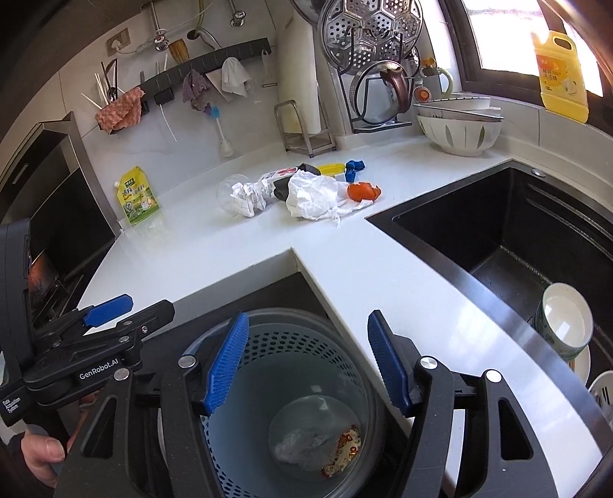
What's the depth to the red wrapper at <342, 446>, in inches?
about 12.1 in
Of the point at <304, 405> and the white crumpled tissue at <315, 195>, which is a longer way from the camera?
the point at <304, 405>
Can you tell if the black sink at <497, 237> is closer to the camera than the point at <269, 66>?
yep
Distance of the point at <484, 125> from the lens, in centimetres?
about 29.3 cm
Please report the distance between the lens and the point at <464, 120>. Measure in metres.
about 0.305 m
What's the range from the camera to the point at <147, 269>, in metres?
about 0.340 m
